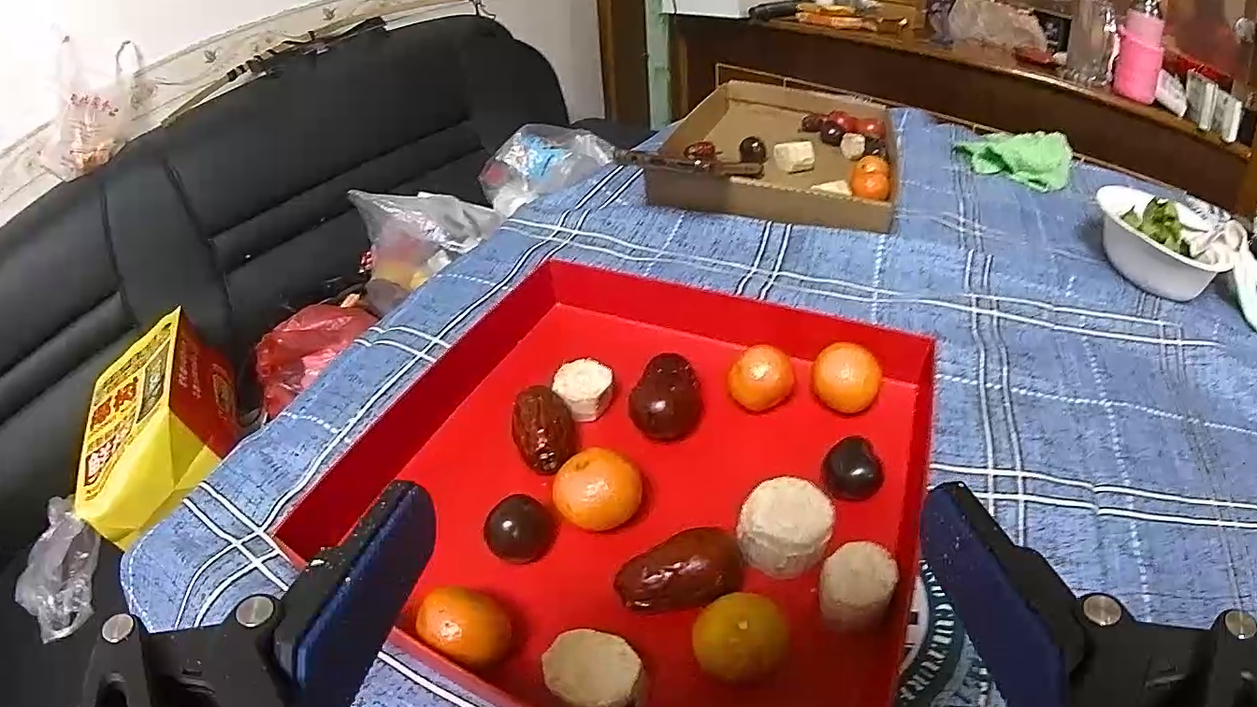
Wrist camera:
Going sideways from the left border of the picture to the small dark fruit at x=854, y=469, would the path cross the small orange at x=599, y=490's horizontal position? yes
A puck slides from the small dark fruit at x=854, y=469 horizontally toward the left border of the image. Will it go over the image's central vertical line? yes
